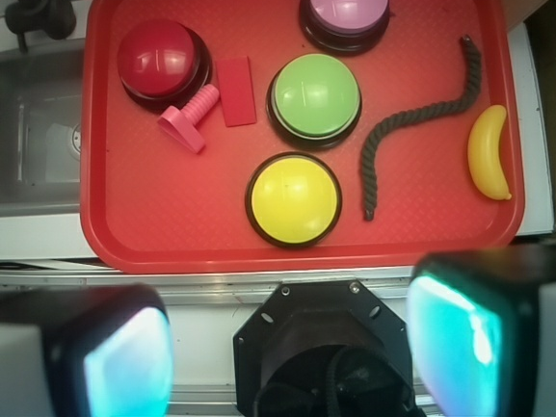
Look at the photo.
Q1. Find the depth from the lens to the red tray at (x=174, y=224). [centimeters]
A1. 29.5 cm

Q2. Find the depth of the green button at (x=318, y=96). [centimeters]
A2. 27.2 cm

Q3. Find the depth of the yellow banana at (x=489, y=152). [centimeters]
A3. 27.8 cm

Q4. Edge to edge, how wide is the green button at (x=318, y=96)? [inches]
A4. 3.0 in

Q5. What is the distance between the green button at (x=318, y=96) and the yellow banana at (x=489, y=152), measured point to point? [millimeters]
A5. 162 mm

